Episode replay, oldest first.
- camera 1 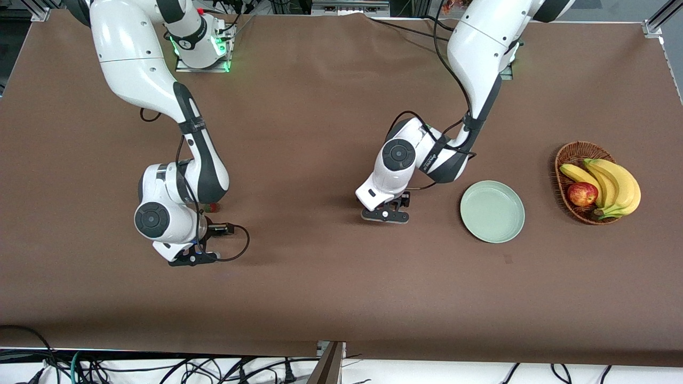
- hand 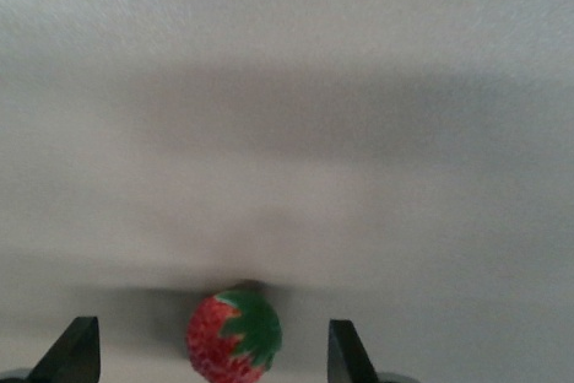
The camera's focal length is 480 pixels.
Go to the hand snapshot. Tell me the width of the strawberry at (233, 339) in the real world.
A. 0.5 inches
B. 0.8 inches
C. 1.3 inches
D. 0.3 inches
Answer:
C
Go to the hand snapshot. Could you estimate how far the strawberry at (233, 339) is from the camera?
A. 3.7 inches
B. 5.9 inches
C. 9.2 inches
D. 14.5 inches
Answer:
B
